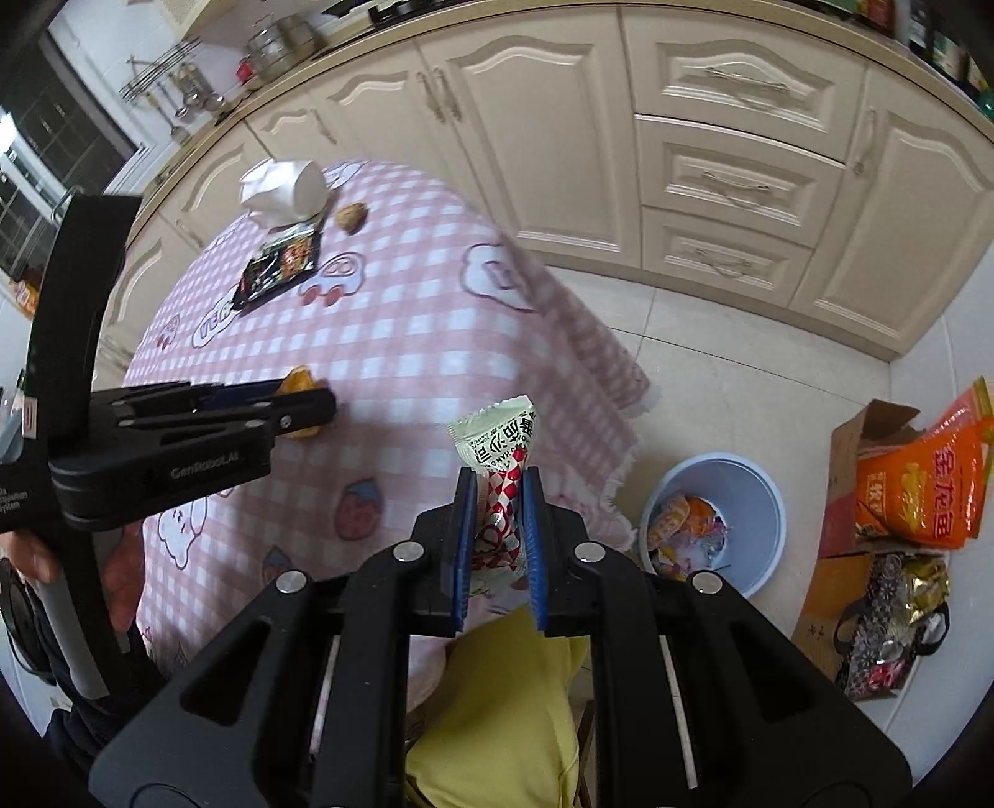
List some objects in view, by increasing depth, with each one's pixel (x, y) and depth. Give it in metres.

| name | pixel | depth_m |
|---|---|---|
| black snack packet | [289, 257] | 0.268 |
| light blue trash bin | [751, 506] | 0.547 |

